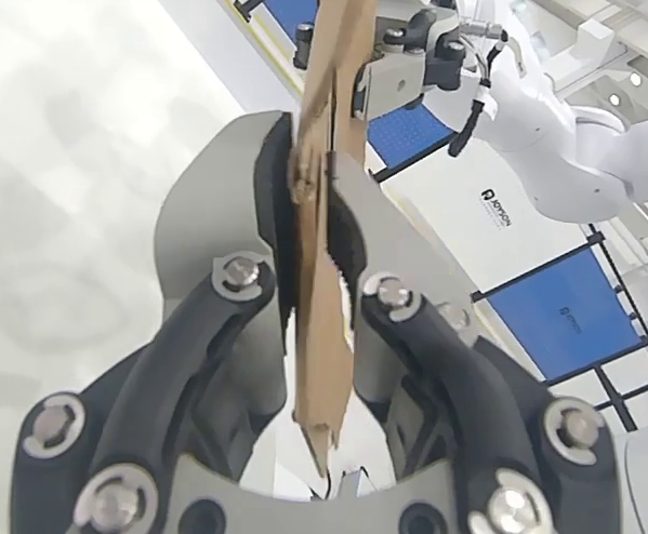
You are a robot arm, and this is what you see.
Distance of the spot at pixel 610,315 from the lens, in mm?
about 3945 millimetres
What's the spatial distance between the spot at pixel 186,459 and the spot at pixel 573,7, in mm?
about 7606 millimetres
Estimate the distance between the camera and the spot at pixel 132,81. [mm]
about 433 millimetres
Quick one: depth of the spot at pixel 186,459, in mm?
about 73 millimetres
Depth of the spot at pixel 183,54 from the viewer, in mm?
about 547 millimetres
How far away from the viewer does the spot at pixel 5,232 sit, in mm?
about 265 millimetres
